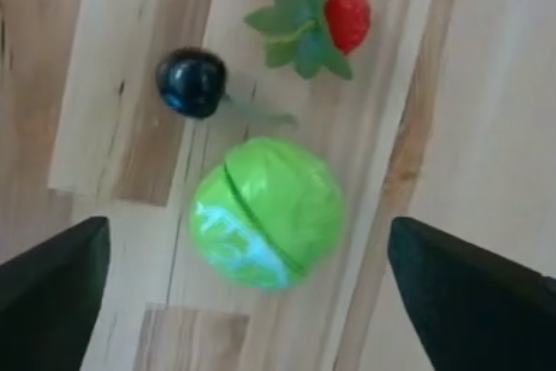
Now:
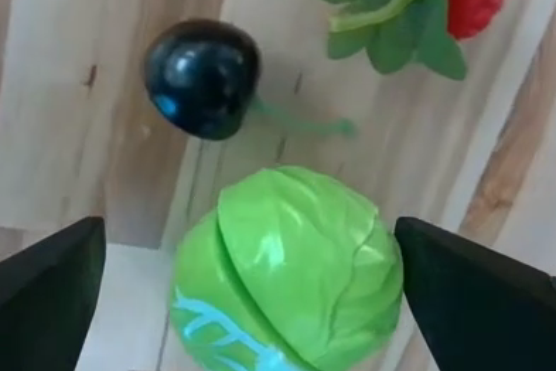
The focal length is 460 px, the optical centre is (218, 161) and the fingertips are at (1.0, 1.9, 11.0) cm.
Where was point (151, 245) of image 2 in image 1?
[160, 202]
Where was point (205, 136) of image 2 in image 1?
[195, 116]
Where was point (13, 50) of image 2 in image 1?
[73, 71]
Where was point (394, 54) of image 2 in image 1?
[309, 64]
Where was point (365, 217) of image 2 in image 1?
[316, 160]
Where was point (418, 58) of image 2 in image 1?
[324, 66]
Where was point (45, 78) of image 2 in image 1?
[92, 91]
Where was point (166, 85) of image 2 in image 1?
[170, 87]
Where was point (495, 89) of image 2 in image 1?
[391, 92]
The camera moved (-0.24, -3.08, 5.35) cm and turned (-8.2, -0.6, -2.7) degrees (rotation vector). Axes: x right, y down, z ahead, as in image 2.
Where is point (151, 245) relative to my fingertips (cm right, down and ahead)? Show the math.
Match in image 1: (160, 202)
Lens distortion: small
Without the rotation = (160, 202) rotated by (8.2, 0.6, 2.7) degrees = (165, 133)
Shift in y = 133 − 245 = -112 px
Pixels from centre = 133 − 161 = -28 px
Depth = (focal length × move down − pixels from centre × move ahead) / shift = (460 × (-3.08) − (-28) × 5.35) / (-112) = (-1416.8 − (-149.8)) / (-112) = -1267 / (-112) = 11.3 cm
Right of the camera = (x − centre x) × depth / focal length = (151 − 218) × 11.3 / 460 = -1.6 cm
Down from the camera = (y − centre y) × depth / focal length = (245 − 161) × 11.3 / 460 = 2.1 cm
From the fingertips = (right, down, depth) − fingertips = (-1.6, 2.1, 11.3) − (1.0, 1.9, 11.0) = (-2.6, 0.2, 0.3) cm
Is that point where the fingertips would close? maybe
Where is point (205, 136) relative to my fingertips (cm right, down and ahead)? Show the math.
Match in image 1: (195, 116)
Lens distortion: small
Without the rotation = (195, 116) rotated by (8.2, 0.6, 2.7) degrees = (203, 47)
Shift in y = 47 − 136 = -89 px
Pixels from centre = 47 − 161 = -114 px
Depth = (focal length × move down − pixels from centre × move ahead) / shift = (460 × (-3.08) − (-114) × 5.35) / (-89) = (-1416.8 − (-609.9)) / (-89) = -806.9 / (-89) = 9.1 cm
Right of the camera = (x − centre x) × depth / focal length = (205 − 218) × 9.1 / 460 = -0.3 cm
Down from the camera = (y − centre y) × depth / focal length = (136 − 161) × 9.1 / 460 = -0.5 cm
From the fingertips = (right, down, depth) − fingertips = (-0.3, -0.5, 9.1) − (1.0, 1.9, 11.0) = (-1.3, -2.4, -1.9) cm
Is that point where the fingertips would close? no
